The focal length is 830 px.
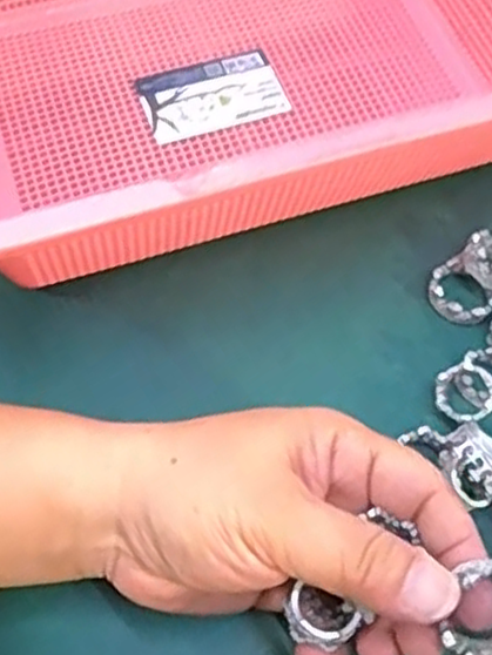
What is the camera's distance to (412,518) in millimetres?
250

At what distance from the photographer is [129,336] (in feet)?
1.154

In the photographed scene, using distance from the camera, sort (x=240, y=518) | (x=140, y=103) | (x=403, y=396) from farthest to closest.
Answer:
(x=140, y=103), (x=403, y=396), (x=240, y=518)

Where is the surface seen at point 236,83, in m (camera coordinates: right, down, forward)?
(-0.005, -0.119, 0.402)

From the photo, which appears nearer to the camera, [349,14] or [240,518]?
[240,518]

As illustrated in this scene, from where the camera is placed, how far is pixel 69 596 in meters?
0.289

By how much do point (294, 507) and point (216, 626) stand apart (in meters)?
0.082

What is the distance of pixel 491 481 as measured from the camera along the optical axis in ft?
0.979

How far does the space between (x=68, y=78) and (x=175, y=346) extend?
154mm

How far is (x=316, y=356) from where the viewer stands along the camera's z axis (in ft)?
1.126

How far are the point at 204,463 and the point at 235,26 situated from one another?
0.270 m

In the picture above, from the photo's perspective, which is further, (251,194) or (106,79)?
(106,79)

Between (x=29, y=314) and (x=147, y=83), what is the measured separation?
0.429 ft

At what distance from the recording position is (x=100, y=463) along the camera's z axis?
24.8 cm

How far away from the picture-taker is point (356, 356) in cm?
34.3

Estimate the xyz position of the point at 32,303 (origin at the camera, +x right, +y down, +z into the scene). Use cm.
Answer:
(-9.1, -1.0, 35.3)

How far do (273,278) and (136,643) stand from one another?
0.156 m

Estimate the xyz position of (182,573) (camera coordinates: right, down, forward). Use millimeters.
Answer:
(-18, 70, 238)

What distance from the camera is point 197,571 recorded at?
9.22 inches

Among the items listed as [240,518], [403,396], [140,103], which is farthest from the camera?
[140,103]

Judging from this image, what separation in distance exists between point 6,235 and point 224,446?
100 millimetres

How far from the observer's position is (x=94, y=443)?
25.2 centimetres

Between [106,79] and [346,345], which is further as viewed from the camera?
[106,79]
